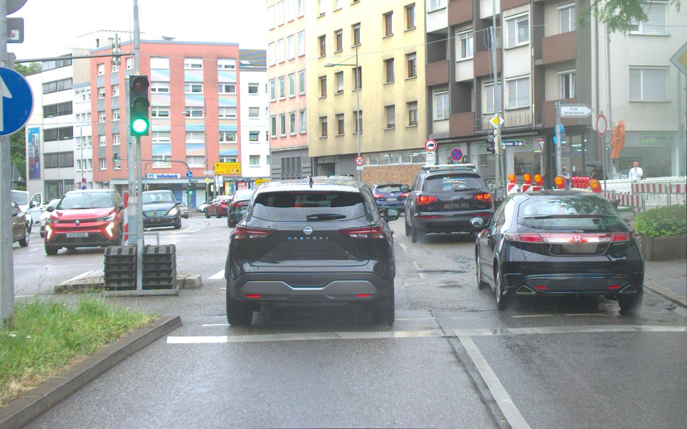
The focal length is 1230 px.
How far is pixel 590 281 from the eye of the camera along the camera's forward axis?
14.0 meters

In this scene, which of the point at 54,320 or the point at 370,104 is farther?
the point at 370,104

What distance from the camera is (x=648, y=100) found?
53696 millimetres

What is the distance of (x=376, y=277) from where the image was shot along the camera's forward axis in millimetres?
12391

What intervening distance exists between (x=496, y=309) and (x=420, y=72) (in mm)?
56716

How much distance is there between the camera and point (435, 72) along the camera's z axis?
68136mm

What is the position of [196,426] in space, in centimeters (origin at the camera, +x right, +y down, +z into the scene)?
(-93, 138, 787)

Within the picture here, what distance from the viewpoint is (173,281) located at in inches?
667

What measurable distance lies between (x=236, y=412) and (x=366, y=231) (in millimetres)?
4439

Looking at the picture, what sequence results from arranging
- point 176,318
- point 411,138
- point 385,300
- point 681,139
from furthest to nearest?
point 411,138, point 681,139, point 176,318, point 385,300

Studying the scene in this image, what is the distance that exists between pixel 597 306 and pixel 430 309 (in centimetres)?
216

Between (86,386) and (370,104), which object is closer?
(86,386)

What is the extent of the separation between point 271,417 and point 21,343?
2451 mm

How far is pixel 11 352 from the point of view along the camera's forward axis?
9.48 metres

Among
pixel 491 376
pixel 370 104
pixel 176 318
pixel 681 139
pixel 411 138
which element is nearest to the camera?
pixel 491 376

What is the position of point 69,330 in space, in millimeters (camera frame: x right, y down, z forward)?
(-2399, 1056, 10811)

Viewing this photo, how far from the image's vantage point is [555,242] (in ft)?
46.6

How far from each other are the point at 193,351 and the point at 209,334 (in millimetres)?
1263

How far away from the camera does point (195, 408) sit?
28.1 ft

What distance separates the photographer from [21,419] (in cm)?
747

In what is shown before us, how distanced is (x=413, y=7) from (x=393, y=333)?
196ft

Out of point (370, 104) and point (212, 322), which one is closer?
point (212, 322)

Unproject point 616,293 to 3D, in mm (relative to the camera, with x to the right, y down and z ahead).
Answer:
(3147, 948, 14028)
